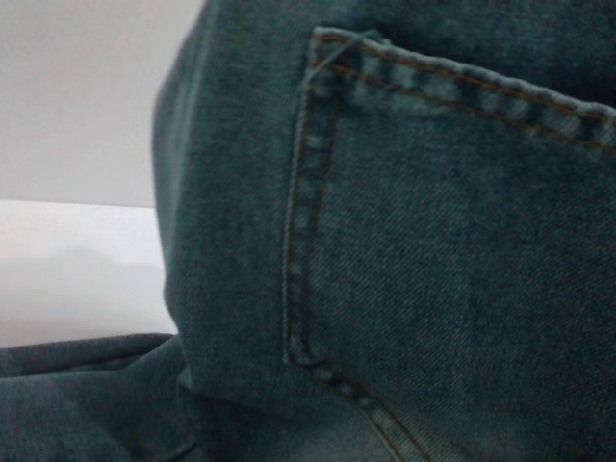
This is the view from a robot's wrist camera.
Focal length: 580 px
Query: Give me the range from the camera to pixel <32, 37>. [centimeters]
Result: Pixel <32, 37> sits about 28.7 centimeters away.
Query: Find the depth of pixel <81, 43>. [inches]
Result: Maybe 12.0 inches.
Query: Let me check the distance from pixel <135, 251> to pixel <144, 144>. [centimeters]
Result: Looks like 6.8 centimeters.
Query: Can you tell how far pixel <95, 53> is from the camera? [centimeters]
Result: I'd estimate 31.4 centimeters.
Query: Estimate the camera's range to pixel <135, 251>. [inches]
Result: Close to 14.7 inches.
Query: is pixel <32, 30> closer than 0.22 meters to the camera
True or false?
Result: False
